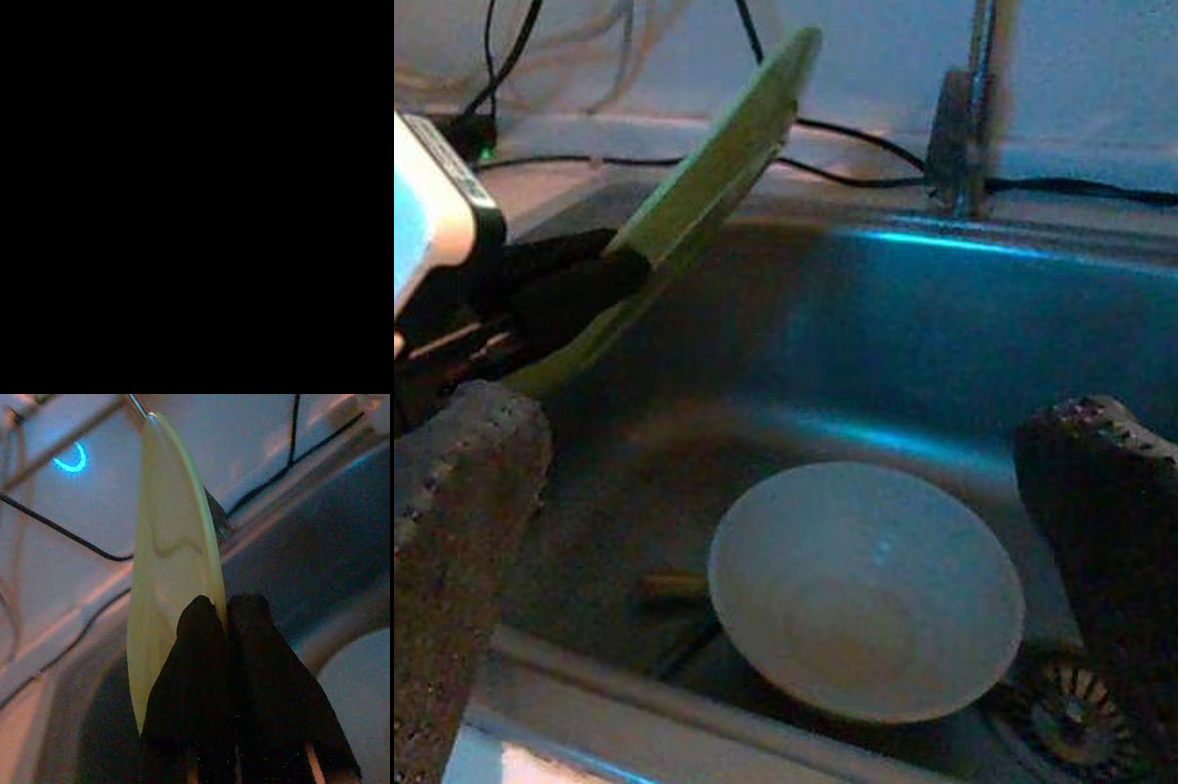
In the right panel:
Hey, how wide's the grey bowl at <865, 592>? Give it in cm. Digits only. 16.7
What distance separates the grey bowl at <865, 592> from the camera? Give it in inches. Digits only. 16.3
